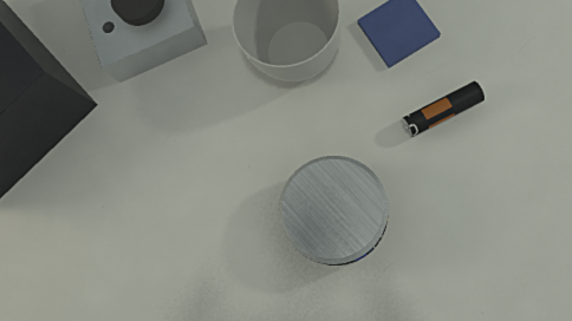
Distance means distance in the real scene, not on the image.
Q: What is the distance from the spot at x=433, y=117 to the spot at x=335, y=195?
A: Approx. 4 inches
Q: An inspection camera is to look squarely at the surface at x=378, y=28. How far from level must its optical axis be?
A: Approx. 90 degrees
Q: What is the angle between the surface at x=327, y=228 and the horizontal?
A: Approx. 0 degrees
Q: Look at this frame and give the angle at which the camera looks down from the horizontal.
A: Approx. 72 degrees
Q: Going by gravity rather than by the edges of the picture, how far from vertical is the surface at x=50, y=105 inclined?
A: Approx. 0 degrees
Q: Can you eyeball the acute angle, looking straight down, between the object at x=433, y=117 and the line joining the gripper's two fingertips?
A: Approx. 26 degrees
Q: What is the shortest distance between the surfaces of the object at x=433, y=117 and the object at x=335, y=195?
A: Approx. 2 inches
